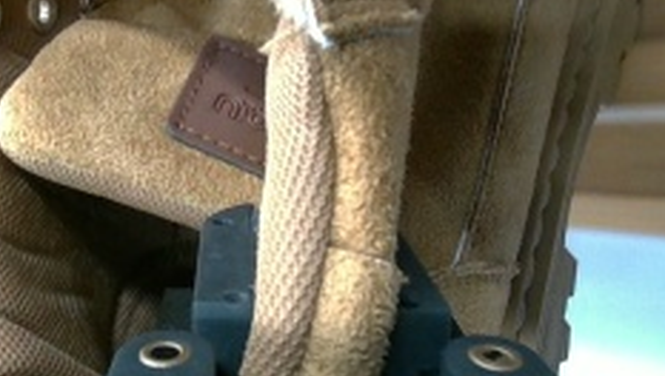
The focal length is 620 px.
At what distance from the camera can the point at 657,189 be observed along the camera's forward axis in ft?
1.174

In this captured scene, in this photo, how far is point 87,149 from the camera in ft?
0.371

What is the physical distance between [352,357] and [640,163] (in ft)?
1.109

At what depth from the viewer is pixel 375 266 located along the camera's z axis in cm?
7.5

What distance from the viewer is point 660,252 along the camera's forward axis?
35.4 centimetres

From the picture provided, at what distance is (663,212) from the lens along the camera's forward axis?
0.352 meters

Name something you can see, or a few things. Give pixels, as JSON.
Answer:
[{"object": "boot", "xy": [209, 163]}]

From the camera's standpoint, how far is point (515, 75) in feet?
0.559

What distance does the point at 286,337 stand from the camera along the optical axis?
2.89 inches

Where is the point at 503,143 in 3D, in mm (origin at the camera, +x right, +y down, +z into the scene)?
(43, -11, 169)

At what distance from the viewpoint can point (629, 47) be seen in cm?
19.6

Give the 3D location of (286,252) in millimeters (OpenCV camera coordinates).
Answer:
(-6, 8, 74)
